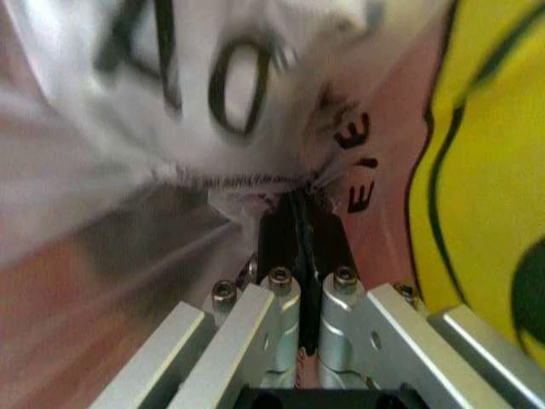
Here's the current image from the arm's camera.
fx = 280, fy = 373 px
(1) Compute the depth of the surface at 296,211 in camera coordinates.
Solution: 12.4 centimeters
